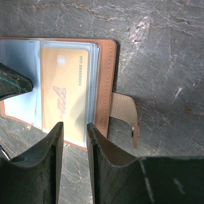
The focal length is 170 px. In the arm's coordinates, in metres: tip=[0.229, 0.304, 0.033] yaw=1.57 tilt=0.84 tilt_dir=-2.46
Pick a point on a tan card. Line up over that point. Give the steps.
Tan card: at (64, 90)
Going straight down, the gripper lands at: (83, 121)
Error right in the image ≈ -0.021 m
Error up in the image ≈ 0.028 m
Image right, in the arm's axes = (cos(yaw), sin(yaw)) = (cos(1.57), sin(1.57)) = (0.001, 1.000)
Image up, in the arm's axes = (-sin(yaw), cos(yaw)) = (-1.000, 0.001)
Move = error right × image right + error up × image up = -0.021 × (0.001, 1.000) + 0.028 × (-1.000, 0.001) = (-0.028, -0.021) m
Target = tip + move = (0.229, 0.304) + (-0.028, -0.021) = (0.201, 0.283) m
Length of the move = √((-0.028)² + (-0.021)²) = 0.035 m
Already lined up (within 0.02 m)? 0.035 ≥ 0.02, so no
